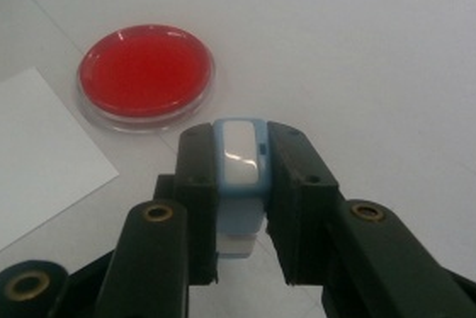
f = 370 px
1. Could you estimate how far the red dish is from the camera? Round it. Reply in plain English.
Somewhere near 21 cm.
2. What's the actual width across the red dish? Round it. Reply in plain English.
roughly 8 cm
